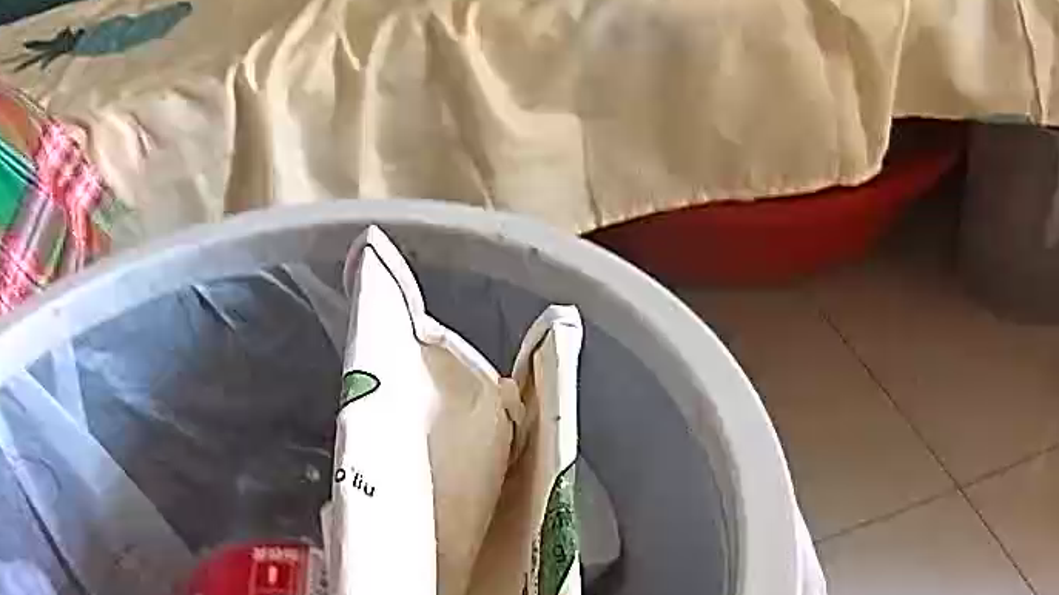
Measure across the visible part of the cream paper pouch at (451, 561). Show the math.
Real size ≈ 3.1 cm
Edge pixels: (329, 563), (575, 559)
Size in the image = √((575 - 329)² + (563 - 559)²) = 246 px
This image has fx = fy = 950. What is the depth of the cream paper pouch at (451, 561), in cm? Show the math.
Depth = focal length × real size / size in the image = 950 × 3.1 / 246 = 12.0 cm
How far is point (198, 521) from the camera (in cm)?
32.5
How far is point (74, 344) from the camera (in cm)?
27.8
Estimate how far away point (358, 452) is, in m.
0.121
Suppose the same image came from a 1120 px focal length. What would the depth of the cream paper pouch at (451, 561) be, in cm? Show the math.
Depth = focal length × real size / size in the image = 1120 × 3.1 / 246 = 14.1 cm
